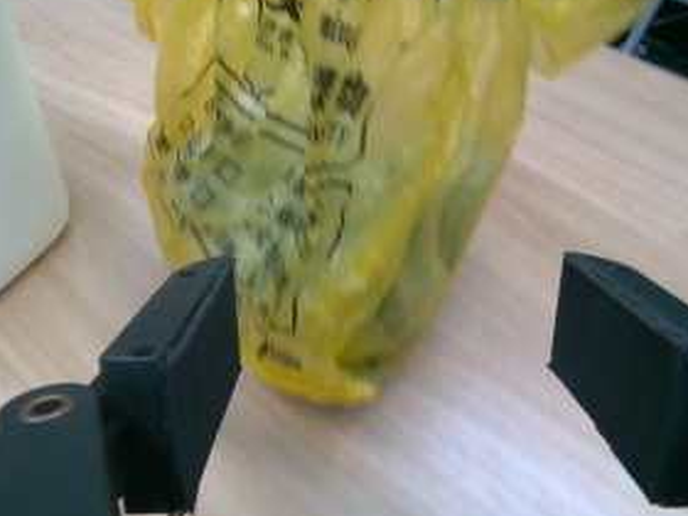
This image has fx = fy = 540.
**Question:** How far does the camera sit from the bag at (350,158)? I need it in mm. Leave out the unit.
**Answer:** 156

**Question:** How much is the distance from point (384,387) to point (500,332)? I need it in mm. Leave out the unit.
**Answer:** 64

**Question:** Estimate, in the real 3D scene, the distance from the bag at (350,158) to point (1,3). I need it in mm. Leave out the unit.
**Answer:** 125

**Question:** camera to point (249,33) distance pls
I need it in mm. Leave out the unit.
**Answer:** 160

**Question:** How much distance separates the camera from point (89,396)? I need it in mm. Leave out the unit.
**Answer:** 67

**Question:** Along the viewing direction, how far away is point (1,3)? I need it in mm. Leave out the unit.
**Answer:** 172

**Question:** How far is point (500,332) from me, looking through this camera? I need it in mm. Leave out the unit.
**Answer:** 248

